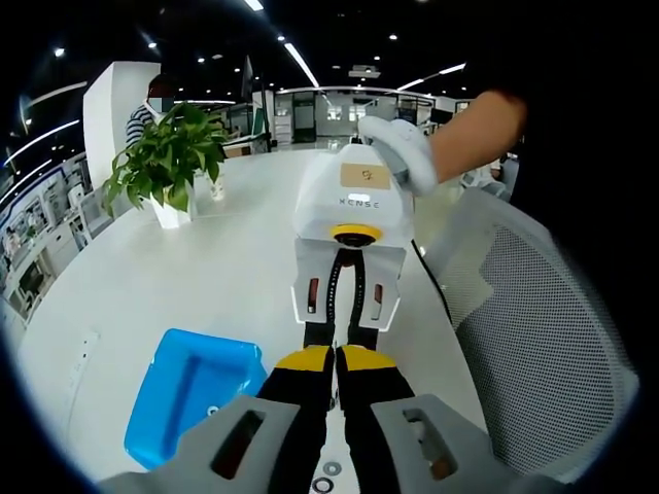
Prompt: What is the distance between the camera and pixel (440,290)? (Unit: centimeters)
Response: It's roughly 32 cm from the lens.

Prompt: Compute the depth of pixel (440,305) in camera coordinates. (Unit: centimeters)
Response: 28 cm.

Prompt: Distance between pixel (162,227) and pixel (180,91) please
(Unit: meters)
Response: About 5.29 m apart.

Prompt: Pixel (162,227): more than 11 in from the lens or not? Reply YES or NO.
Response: YES.

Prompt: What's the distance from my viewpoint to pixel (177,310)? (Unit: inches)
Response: It's roughly 11 in from the lens.

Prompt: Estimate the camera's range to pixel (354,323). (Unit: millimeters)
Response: The camera is 154 mm from pixel (354,323).

